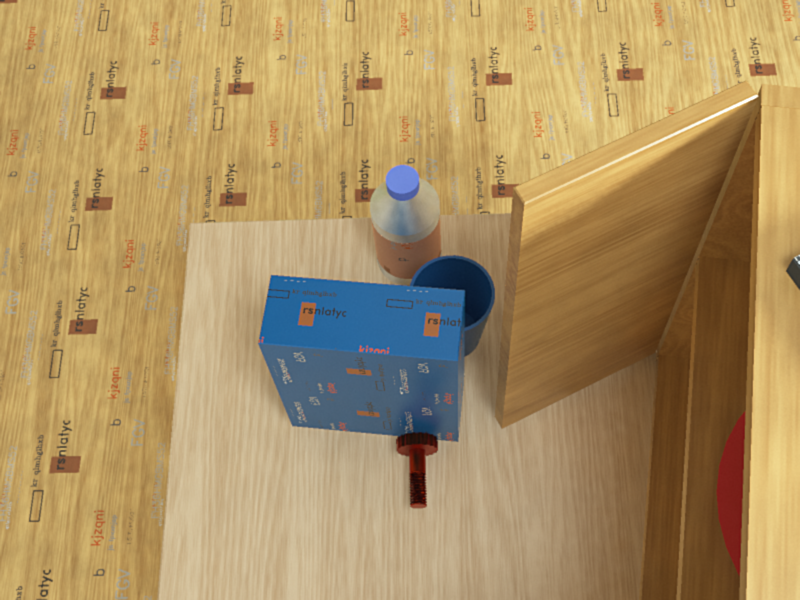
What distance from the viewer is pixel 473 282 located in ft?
3.424

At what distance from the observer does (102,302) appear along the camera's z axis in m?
1.925

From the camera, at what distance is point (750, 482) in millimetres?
588

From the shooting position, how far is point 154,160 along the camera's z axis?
6.721 feet

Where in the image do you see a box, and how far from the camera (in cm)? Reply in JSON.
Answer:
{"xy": [366, 355], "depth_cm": 87.3}

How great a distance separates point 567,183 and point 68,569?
4.313 feet

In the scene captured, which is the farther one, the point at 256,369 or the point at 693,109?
the point at 256,369

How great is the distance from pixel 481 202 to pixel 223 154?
48.7cm

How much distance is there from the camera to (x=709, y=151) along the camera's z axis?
731 millimetres

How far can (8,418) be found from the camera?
1.840 m

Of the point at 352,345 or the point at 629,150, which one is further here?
the point at 352,345

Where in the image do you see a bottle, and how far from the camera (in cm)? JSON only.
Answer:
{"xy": [405, 224], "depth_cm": 101.5}

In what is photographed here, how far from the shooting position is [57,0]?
2228 millimetres

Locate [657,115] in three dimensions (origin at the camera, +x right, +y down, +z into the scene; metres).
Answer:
(0.474, -0.340, 2.037)

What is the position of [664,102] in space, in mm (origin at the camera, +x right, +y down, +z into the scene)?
(490, -366, 2048)

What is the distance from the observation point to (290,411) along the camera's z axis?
40.00 inches

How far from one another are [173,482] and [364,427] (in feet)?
0.612

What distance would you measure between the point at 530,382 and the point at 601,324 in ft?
0.280

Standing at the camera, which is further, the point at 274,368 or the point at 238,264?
the point at 238,264
